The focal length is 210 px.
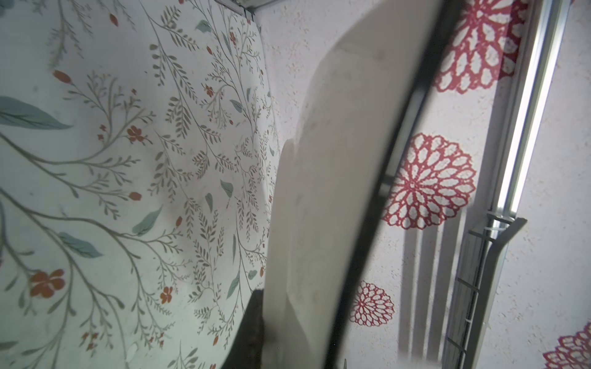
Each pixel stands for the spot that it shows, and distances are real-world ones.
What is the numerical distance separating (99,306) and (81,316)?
1.0 cm

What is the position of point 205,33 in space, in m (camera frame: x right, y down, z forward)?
(-0.088, -0.170, 0.251)

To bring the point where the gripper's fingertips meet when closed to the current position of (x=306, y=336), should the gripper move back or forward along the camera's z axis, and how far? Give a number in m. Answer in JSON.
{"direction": "back", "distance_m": 0.033}

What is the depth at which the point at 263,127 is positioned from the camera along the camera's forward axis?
389 millimetres

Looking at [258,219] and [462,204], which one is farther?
[462,204]

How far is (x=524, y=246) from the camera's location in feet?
1.344

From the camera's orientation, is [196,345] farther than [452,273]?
No

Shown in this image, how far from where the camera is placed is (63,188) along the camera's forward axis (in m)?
0.129

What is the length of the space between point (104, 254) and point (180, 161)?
0.318ft

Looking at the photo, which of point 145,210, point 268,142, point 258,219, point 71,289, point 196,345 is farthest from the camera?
point 268,142

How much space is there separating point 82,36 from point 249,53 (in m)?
0.252

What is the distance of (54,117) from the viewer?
126mm

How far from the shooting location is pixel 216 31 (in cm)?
27.1

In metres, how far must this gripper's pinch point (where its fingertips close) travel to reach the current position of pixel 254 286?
0.281

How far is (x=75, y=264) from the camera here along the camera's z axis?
0.439 feet

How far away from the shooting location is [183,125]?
21.7cm

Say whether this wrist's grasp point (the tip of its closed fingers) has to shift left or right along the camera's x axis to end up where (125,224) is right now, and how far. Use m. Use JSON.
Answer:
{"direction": "left", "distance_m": 0.118}

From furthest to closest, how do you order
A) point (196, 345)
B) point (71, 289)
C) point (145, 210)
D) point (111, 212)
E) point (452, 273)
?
point (452, 273), point (196, 345), point (145, 210), point (111, 212), point (71, 289)

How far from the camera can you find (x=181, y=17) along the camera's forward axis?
0.717 feet

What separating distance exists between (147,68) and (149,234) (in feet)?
0.447

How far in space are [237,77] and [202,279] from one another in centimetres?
26.5

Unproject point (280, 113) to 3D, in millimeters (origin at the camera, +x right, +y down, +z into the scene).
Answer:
(5, -152, 481)

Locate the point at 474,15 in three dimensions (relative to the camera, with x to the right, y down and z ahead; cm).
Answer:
(30.6, -24.4, 32.2)

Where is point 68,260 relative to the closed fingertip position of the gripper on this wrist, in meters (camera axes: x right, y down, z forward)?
(-0.131, -0.005, 0.036)

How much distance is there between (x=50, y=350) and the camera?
4.80 inches

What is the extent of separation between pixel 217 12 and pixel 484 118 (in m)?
0.464

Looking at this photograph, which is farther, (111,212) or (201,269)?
(201,269)
